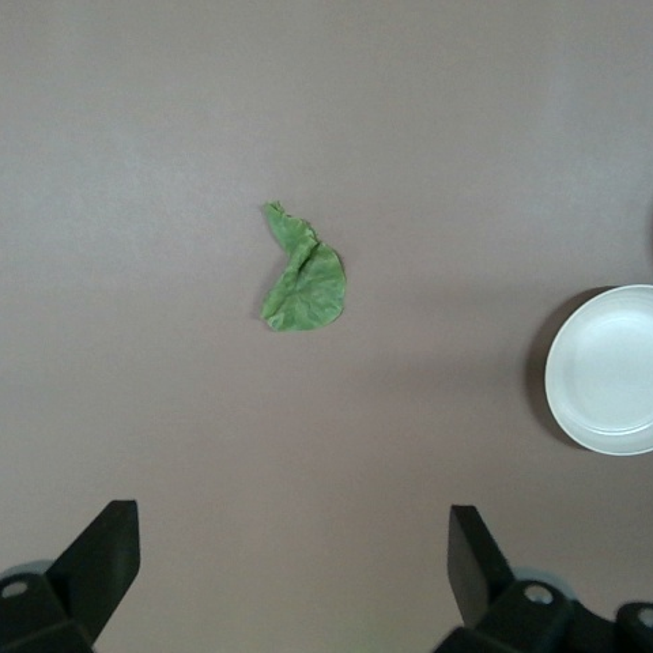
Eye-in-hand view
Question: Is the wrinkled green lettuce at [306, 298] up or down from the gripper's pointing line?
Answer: up

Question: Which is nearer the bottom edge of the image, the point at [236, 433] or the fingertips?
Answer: the fingertips

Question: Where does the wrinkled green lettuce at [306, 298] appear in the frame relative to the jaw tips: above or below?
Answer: above

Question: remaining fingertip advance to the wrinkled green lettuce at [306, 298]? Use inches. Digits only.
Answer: 16.9

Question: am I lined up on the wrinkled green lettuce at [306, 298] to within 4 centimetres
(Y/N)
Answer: N

